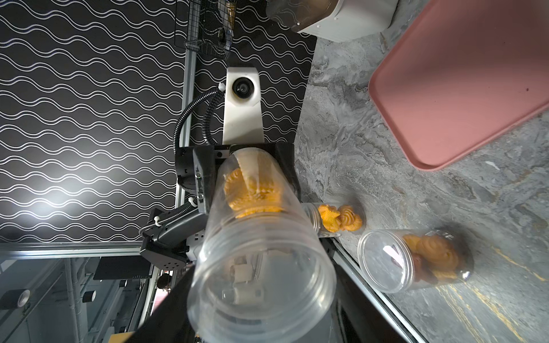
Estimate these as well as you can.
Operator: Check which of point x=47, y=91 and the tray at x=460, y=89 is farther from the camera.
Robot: Point x=47, y=91.
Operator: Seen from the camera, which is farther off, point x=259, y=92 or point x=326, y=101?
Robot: Point x=326, y=101.
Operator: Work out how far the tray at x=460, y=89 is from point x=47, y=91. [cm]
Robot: 90.6 cm.
